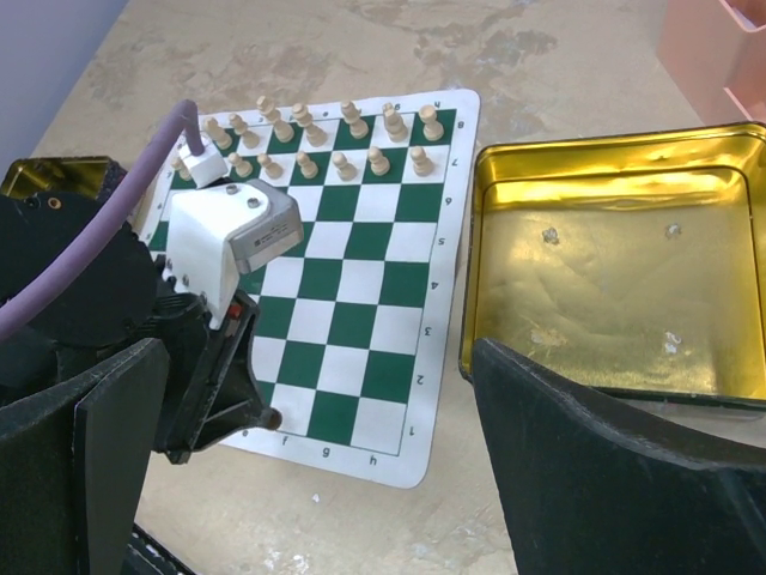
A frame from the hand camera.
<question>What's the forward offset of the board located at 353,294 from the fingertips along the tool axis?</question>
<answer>The board located at 353,294: 18.7 centimetres.</answer>
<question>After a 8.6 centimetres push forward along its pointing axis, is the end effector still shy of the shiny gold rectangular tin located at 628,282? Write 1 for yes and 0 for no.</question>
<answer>1</answer>
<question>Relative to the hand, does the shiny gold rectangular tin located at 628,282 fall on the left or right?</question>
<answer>The shiny gold rectangular tin located at 628,282? right.</answer>
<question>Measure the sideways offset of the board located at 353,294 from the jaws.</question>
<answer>Maybe 2.7 centimetres right.</answer>
